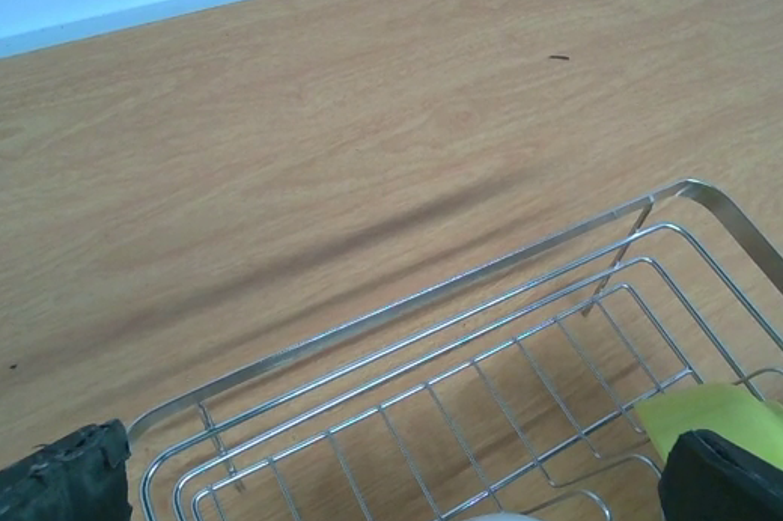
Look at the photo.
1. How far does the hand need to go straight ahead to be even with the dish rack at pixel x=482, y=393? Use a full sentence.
To be level with the dish rack at pixel x=482, y=393, the gripper must still advance 20.5 centimetres.
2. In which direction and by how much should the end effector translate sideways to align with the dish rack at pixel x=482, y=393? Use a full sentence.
The side-to-side move that centers the gripper on the dish rack at pixel x=482, y=393 is 4.9 centimetres right.
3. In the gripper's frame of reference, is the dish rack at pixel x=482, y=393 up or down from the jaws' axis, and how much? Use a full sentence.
The TCP, moving up or down in the gripper's frame to center on the dish rack at pixel x=482, y=393, needs to go 15.3 centimetres down.
